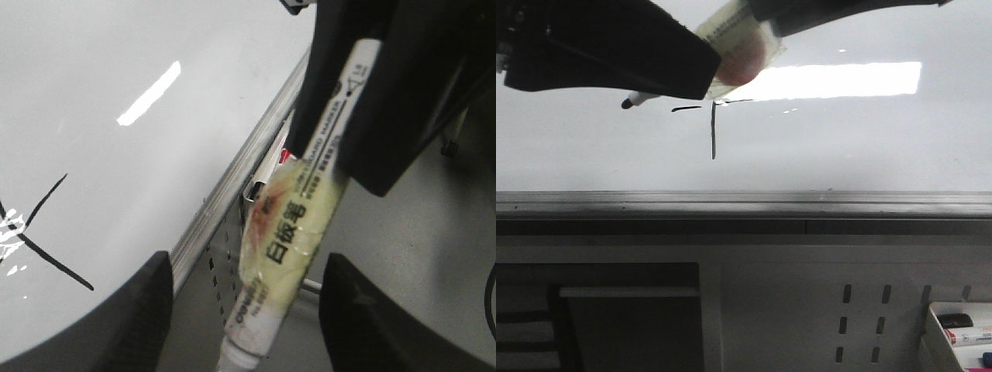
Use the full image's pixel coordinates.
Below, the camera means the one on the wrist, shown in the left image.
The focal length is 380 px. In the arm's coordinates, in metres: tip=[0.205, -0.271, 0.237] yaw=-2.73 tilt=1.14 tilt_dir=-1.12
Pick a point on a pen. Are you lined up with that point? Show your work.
Pen: pixel (287, 233)
Going straight down, the gripper lands at: (247, 279)
Error right in the picture: about 0.013 m
Error up in the picture: about 0.009 m
Picture right, in the arm's axes = (cos(yaw), sin(yaw)) = (cos(-2.73), sin(-2.73)) = (-0.916, -0.400)
Picture up, in the arm's axes = (-sin(yaw), cos(yaw)) = (0.400, -0.916)
Move = error right * picture right + error up * picture up = 0.013 * (-0.916, -0.400) + 0.009 * (0.400, -0.916) = (-0.008, -0.013) m
Target = tip + move = (0.205, -0.271) + (-0.008, -0.013) = (0.197, -0.284) m
Length of the move = sqrt((-0.008)^2 + (-0.013)^2) = 0.015 m
Lined up (within 0.02 m)? 0.015 < 0.02, so yes
